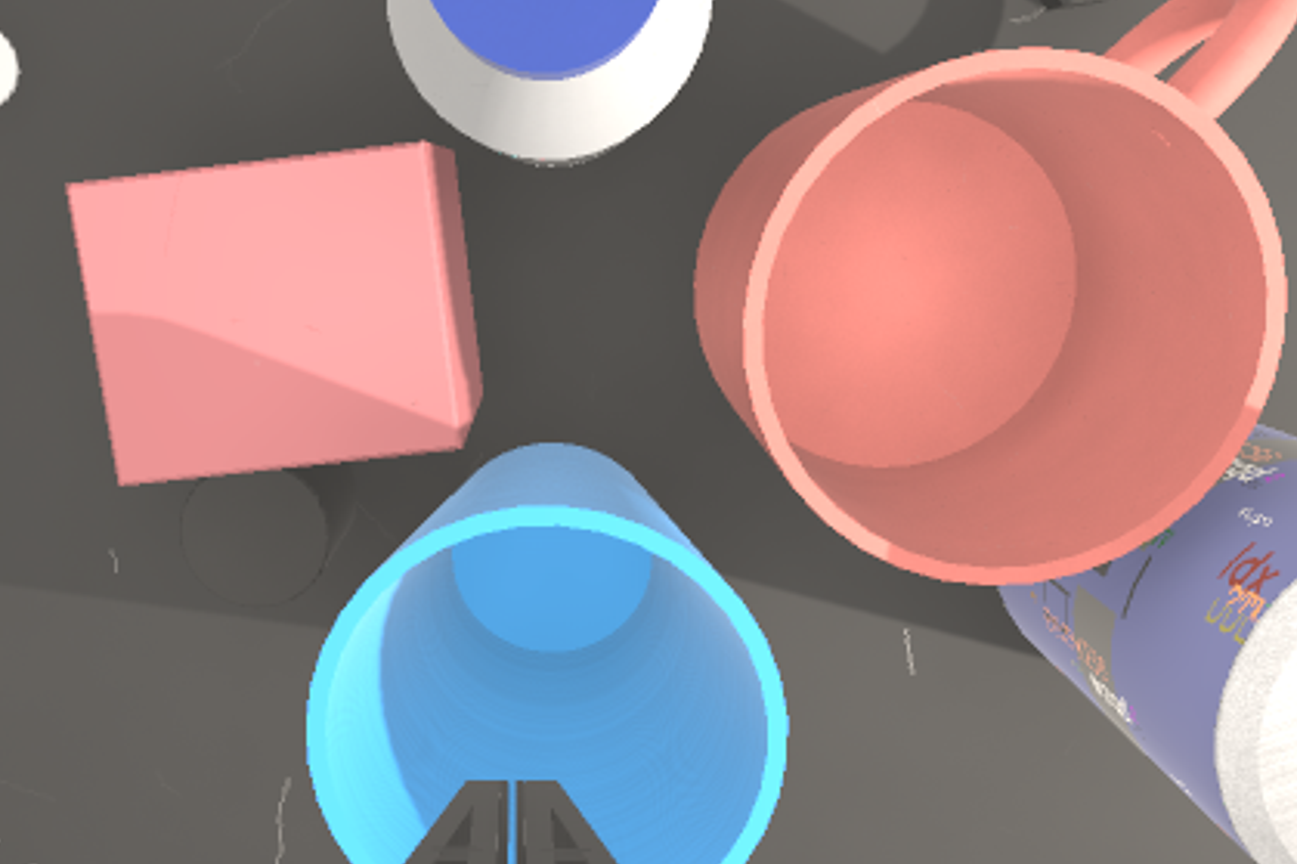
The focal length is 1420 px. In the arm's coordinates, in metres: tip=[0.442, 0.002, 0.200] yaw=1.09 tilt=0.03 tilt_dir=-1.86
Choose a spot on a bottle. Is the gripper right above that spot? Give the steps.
Bottle: pixel (549, 32)
Going straight down, the gripper lands at: (538, 499)
Gap right in the picture ≈ 0.003 m
Gap up in the picture ≈ 0.087 m
Picture right, in the arm's axes = (cos(yaw), sin(yaw)) = (cos(1.09), sin(1.09)) = (0.462, 0.887)
Picture up, in the arm's axes = (-sin(yaw), cos(yaw)) = (-0.887, 0.462)
Move = gap right · picture right + gap up · picture up = 0.003 · (0.462, 0.887) + 0.087 · (-0.887, 0.462) = (-0.076, 0.043) m
Goal = tip + move = (0.442, 0.002) + (-0.076, 0.043) = (0.366, 0.045) m
Distance to move = √((-0.076)² + 0.043²) = 0.087 m
Lined up (within 0.02 m)? 0.087 ≥ 0.02, so no
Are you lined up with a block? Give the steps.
Block: pixel (280, 311)
Going straight down, the gripper lands at: (538, 499)
Gap right in the picture ≈ -0.044 m
Gap up in the picture ≈ 0.048 m
Picture right, in the arm's axes = (cos(yaw), sin(yaw)) = (cos(1.09), sin(1.09)) = (0.462, 0.887)
Picture up, in the arm's axes = (-sin(yaw), cos(yaw)) = (-0.887, 0.462)
Move = gap right · picture right + gap up · picture up = -0.044 · (0.462, 0.887) + 0.048 · (-0.887, 0.462) = (-0.063, -0.017) m
Goal = tip + move = (0.442, 0.002) + (-0.063, -0.017) = (0.379, -0.015) m
Distance to move = √((-0.063)² + (-0.017)²) = 0.065 m
Lined up (within 0.02 m)? 0.065 ≥ 0.02, so no
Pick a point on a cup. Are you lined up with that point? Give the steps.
Cup: pixel (552, 682)
Going straight down, the gripper lands at: (538, 499)
Gap right in the picture ≈ 0.004 m
Gap up in the picture ≈ -0.038 m
Picture right, in the arm's axes = (cos(yaw), sin(yaw)) = (cos(1.09), sin(1.09)) = (0.462, 0.887)
Picture up, in the arm's axes = (-sin(yaw), cos(yaw)) = (-0.887, 0.462)
Move = gap right · picture right + gap up · picture up = 0.004 · (0.462, 0.887) + (-0.038) · (-0.887, 0.462) = (0.036, -0.014) m
Goal = tip + move = (0.442, 0.002) + (0.036, -0.014) = (0.478, -0.012) m
Distance to move = √(0.036² + (-0.014)²) = 0.039 m
Lined up (within 0.02 m)? 0.039 ≥ 0.02, so no
